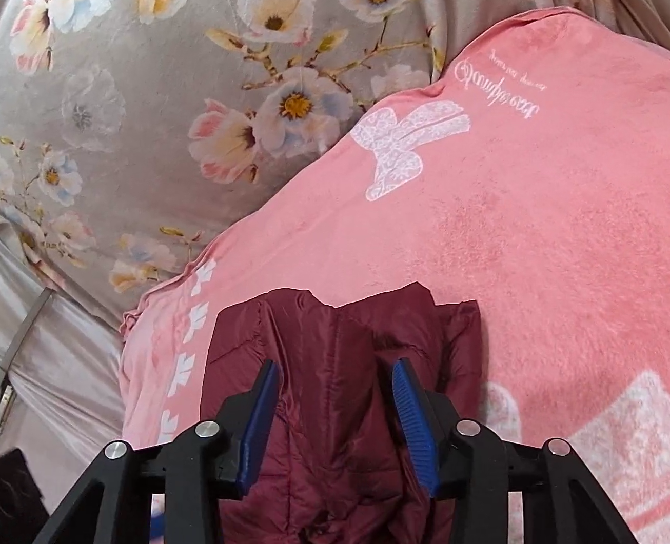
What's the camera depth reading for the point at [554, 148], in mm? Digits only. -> 292
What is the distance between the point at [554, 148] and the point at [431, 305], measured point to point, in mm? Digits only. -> 269
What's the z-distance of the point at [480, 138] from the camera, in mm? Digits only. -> 394
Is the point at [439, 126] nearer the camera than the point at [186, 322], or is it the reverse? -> point at [439, 126]
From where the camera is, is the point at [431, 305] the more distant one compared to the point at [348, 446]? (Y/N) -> Y
